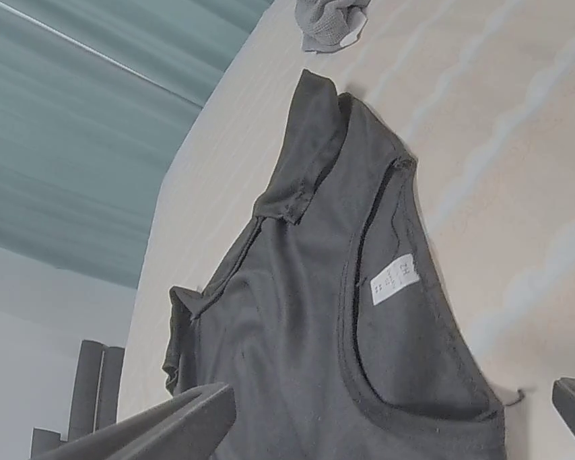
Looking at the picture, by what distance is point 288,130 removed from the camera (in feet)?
1.159

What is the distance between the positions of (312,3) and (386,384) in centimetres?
42.9

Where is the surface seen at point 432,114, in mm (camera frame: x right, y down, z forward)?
(100, -83, 225)

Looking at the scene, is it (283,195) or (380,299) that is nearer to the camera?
(380,299)

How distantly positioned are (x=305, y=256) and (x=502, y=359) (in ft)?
0.638

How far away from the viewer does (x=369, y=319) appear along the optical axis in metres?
0.203

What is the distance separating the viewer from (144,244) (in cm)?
240.3

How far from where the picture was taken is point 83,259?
2.427m

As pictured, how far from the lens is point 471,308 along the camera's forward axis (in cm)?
15.6

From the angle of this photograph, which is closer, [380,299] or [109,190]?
[380,299]

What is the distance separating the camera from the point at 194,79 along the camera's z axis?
1.661 m

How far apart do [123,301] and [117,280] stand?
0.161 m

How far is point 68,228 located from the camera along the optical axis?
2.220 metres

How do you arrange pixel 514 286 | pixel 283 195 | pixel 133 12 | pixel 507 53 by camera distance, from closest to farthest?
pixel 514 286, pixel 507 53, pixel 283 195, pixel 133 12

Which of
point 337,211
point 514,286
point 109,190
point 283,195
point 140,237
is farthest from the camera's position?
point 140,237

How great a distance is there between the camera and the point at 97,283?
255.5 centimetres

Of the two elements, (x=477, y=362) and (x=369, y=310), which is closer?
(x=477, y=362)

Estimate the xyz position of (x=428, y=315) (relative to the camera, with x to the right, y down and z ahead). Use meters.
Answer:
(0.074, 0.047, 0.174)

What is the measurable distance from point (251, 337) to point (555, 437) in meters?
0.282

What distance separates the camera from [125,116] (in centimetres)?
175.4

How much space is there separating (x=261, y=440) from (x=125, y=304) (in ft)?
8.654

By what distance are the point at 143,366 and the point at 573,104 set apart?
2.900 feet

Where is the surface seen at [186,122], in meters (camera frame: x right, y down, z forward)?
(-0.545, -0.553, 1.821)
